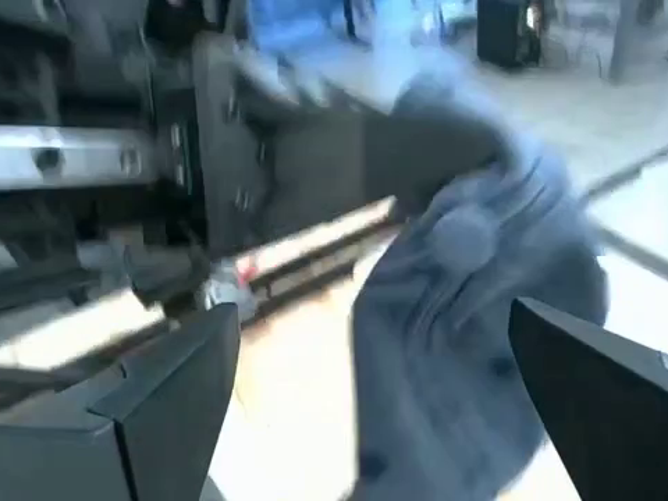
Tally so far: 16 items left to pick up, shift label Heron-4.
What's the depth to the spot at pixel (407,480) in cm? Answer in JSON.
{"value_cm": 14}
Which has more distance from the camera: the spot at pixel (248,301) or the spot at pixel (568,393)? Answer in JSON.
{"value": "spot at pixel (248,301)"}
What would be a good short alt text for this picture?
Blurry view of blue-grey fabric near dark machinery
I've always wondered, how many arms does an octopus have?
Eight arms
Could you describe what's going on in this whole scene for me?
A soft blue-grey fabric item with a round bump on it hangs in front of the camera, beside dark machinery with metal parts on the left. Two dark jaws reach in from the lower corners, and the picture is blurry with a bright floor behind.
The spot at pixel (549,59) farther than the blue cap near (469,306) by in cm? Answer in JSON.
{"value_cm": 312}
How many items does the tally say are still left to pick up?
16 items
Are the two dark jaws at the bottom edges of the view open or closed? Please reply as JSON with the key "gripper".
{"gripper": "open"}
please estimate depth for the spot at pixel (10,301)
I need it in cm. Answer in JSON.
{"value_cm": 9}
